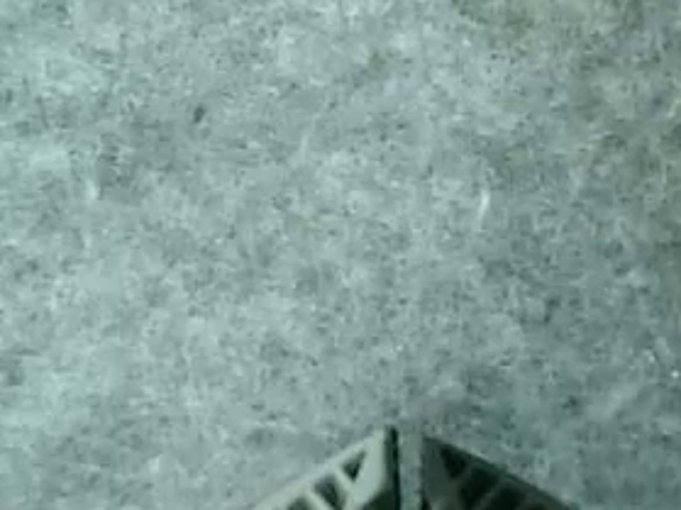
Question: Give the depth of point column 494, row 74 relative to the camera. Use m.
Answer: 0.159 metres.

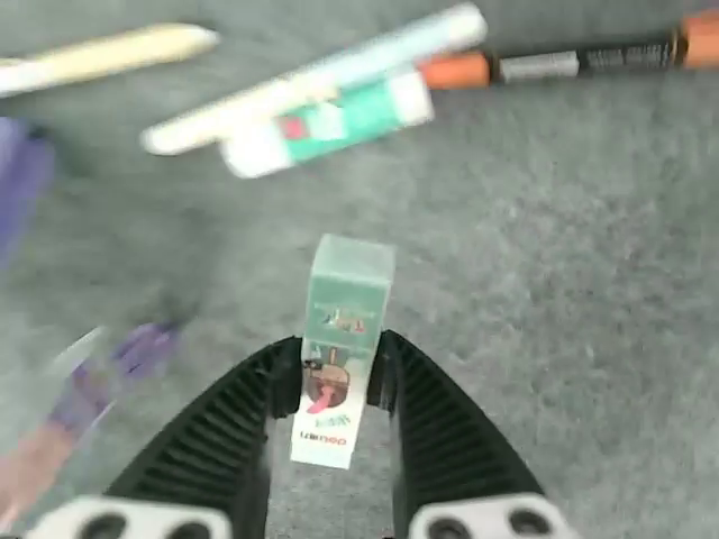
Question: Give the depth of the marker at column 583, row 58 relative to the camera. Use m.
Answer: 0.204 metres.

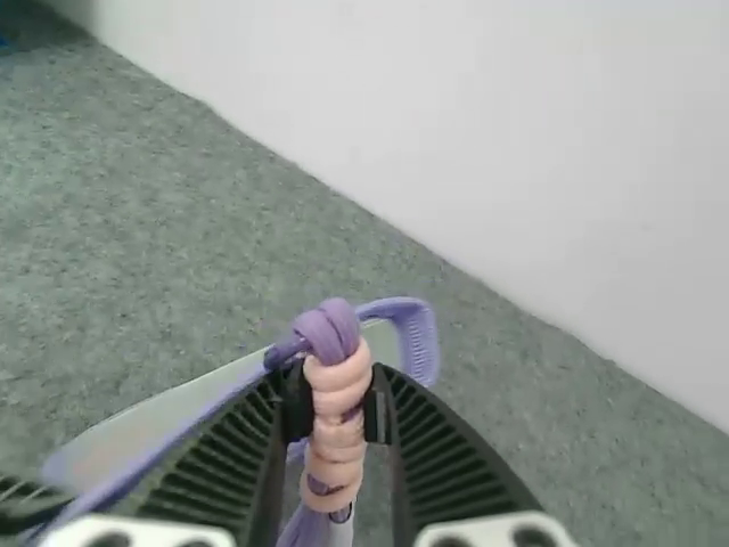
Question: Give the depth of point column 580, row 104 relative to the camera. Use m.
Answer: 0.370 metres.

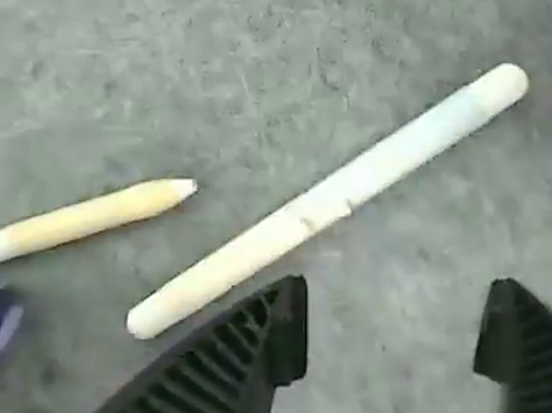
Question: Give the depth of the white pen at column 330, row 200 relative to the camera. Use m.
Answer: 0.199 metres.

